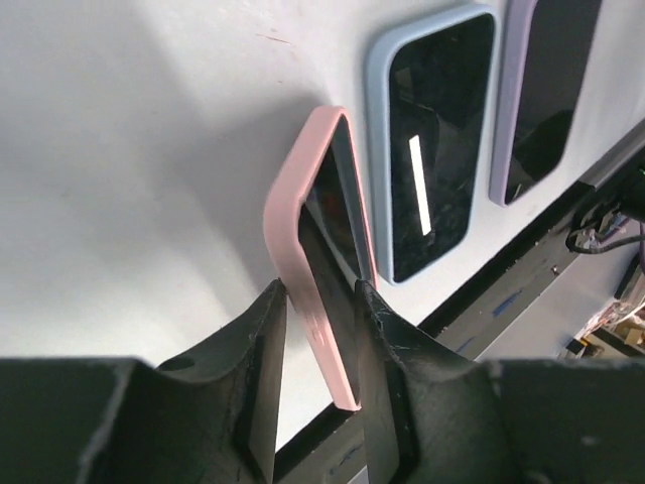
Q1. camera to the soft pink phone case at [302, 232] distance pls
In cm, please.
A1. about 13.3 centimeters

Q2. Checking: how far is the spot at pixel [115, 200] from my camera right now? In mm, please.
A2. about 135 millimeters

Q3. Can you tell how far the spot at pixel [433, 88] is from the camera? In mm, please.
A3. about 186 millimeters

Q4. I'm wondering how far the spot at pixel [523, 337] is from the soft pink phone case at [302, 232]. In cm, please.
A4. about 52.7 centimeters

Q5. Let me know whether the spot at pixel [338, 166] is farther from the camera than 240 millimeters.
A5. no

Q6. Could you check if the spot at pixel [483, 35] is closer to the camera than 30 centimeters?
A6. yes

